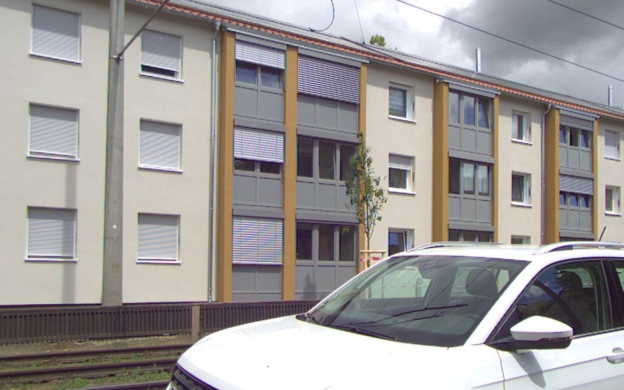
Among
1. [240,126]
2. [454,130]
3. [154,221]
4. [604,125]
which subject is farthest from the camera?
[604,125]

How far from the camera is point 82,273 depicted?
15.1m

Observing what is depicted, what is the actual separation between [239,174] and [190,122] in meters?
2.13

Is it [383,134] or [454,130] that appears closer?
[383,134]

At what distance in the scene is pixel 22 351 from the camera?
846 centimetres

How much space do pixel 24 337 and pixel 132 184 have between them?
7272 mm

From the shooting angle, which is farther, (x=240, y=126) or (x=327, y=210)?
(x=327, y=210)

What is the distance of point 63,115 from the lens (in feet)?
50.6

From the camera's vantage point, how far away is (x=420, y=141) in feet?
72.8

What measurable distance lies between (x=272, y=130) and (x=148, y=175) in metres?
4.23

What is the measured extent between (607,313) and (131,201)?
1453cm

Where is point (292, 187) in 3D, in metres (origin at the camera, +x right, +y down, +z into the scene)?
(-0.66, -0.23, 18.36)

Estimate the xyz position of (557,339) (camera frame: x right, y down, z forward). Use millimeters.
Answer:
(1148, 651, 2652)

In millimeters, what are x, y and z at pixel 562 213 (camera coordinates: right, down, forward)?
(11166, 829, 25836)

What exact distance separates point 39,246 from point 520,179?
1992 centimetres

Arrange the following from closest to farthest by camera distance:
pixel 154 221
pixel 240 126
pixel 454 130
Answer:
1. pixel 154 221
2. pixel 240 126
3. pixel 454 130

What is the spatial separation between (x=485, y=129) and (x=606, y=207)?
32.7 feet

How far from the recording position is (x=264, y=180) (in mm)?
17928

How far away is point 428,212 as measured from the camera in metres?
22.1

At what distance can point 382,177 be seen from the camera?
827 inches

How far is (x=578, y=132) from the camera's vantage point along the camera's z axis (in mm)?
27397

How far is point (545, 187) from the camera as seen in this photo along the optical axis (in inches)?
1010

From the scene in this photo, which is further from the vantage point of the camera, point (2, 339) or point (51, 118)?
point (51, 118)
